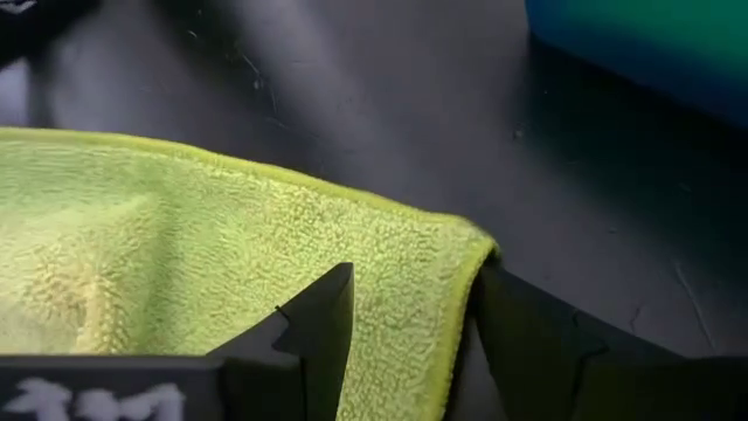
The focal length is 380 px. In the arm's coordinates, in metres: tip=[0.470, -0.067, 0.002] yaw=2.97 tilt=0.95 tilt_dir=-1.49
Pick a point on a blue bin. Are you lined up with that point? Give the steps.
Blue bin: pixel (671, 42)
Spot straight below the gripper: (416, 281)
Error right in the image ≈ 0.075 m
Error up in the image ≈ 0.046 m
Image right, in the arm's axes = (cos(yaw), sin(yaw)) = (cos(2.97), sin(2.97)) = (-0.985, 0.171)
Image up, in the arm's axes = (-sin(yaw), cos(yaw)) = (-0.171, -0.985)
Move = error right · image right + error up · image up = 0.075 · (-0.985, 0.171) + 0.046 · (-0.171, -0.985) = (-0.082, -0.032) m
Goal = tip + move = (0.470, -0.067) + (-0.082, -0.032) = (0.388, -0.099) m
Length of the move = √((-0.082)² + (-0.032)²) = 0.088 m
Lined up (within 0.02 m)? 0.088 ≥ 0.02, so no
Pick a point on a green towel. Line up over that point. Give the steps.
Green towel: pixel (167, 237)
Spot straight below the gripper: (416, 281)
Error right in the image ≈ -0.095 m
Error up in the image ≈ 0.026 m
Image right, in the arm's axes = (cos(yaw), sin(yaw)) = (cos(2.97), sin(2.97)) = (-0.985, 0.171)
Image up, in the arm's axes = (-sin(yaw), cos(yaw)) = (-0.171, -0.985)
Move = error right · image right + error up · image up = -0.095 · (-0.985, 0.171) + 0.026 · (-0.171, -0.985) = (0.089, -0.042) m
Goal = tip + move = (0.470, -0.067) + (0.089, -0.042) = (0.559, -0.109) m
Length of the move = √(0.089² + (-0.042)²) = 0.098 m
Already lined up (within 0.02 m)? 0.098 ≥ 0.02, so no
